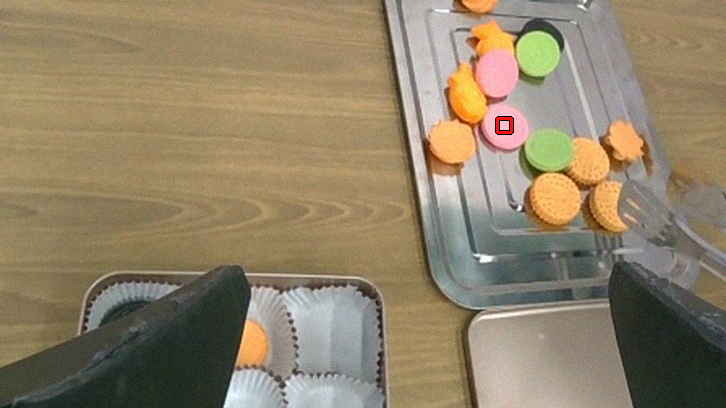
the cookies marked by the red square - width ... 4.2 centimeters.
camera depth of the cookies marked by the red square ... 56.7 centimeters.
